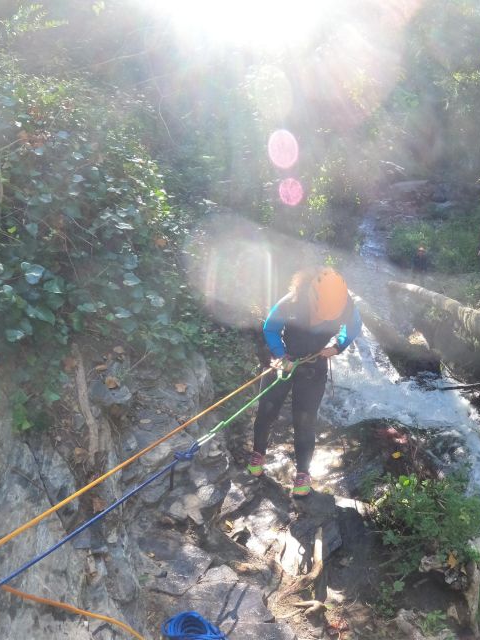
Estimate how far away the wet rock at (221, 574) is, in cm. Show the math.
Edges: (200, 578), (238, 578)
True size ≈ 28.2 cm
Size in pixels = 238 - 200 = 38 px
Focal length ≈ 520 px
Distance from the camera = focal length · true size / size in pixels = 520 · 28.2 / 38 = 385.9 cm
